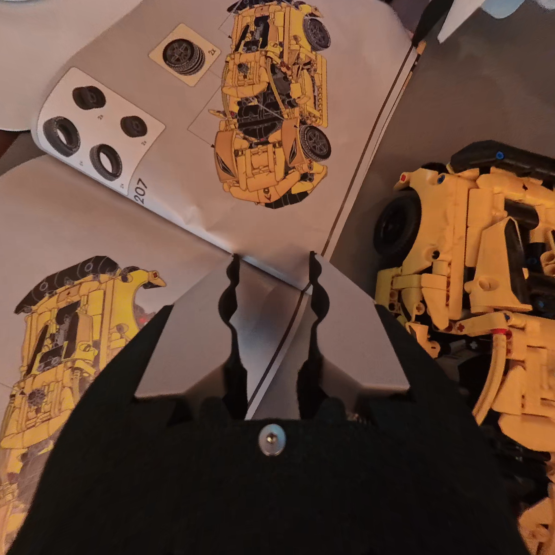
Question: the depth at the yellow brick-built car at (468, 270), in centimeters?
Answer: 13.4

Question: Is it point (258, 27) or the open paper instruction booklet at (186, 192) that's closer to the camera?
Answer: open paper instruction booklet at (186, 192)

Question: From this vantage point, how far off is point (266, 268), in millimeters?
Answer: 154

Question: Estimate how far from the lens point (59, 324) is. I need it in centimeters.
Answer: 13.5

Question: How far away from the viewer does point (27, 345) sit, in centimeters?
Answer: 13.3

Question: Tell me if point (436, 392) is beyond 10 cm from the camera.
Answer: Nope.

